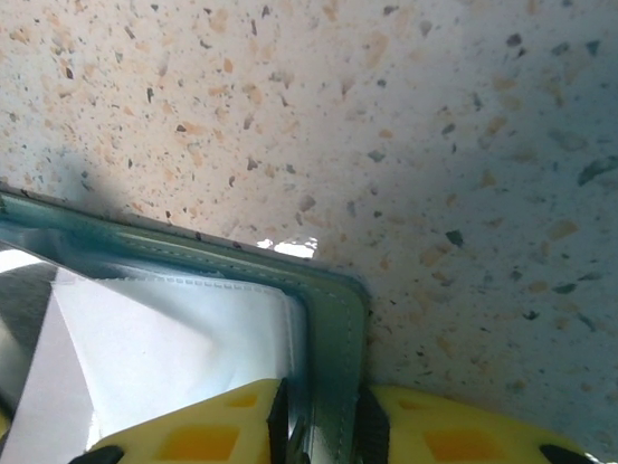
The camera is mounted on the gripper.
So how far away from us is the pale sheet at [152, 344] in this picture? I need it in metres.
0.103 m
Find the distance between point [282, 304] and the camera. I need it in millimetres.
88 mm
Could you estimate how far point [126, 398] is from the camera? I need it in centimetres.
11.2 cm
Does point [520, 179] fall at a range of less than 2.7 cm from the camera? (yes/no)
no
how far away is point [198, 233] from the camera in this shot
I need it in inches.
3.7 in
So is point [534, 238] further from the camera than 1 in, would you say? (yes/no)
yes
